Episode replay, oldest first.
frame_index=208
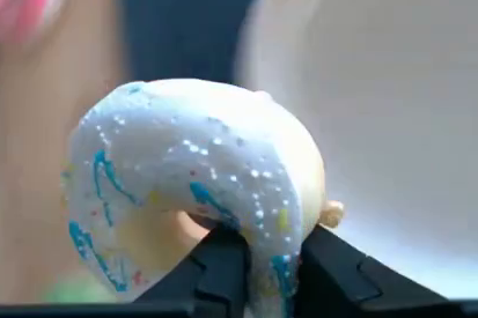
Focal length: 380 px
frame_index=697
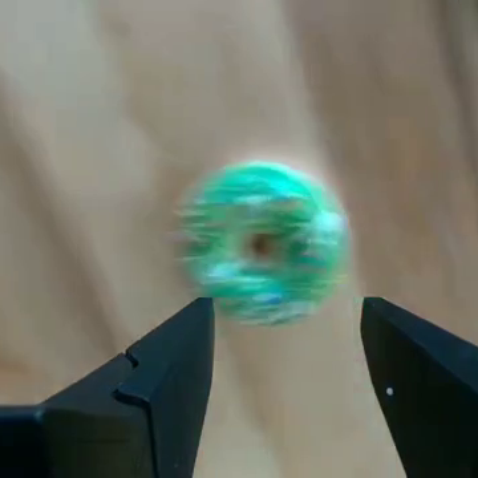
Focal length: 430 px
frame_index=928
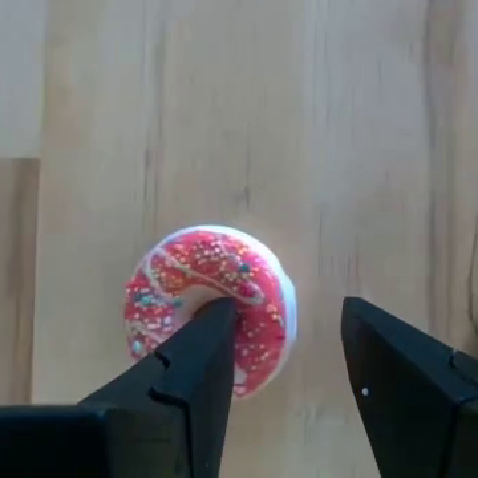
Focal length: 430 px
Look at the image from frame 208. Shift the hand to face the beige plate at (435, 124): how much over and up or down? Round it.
right: 0.09 meters, up: 0.01 meters

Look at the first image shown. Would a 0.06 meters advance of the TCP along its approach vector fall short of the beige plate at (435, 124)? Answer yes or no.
yes

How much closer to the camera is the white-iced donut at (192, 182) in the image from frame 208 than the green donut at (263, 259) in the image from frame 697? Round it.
0.04 meters

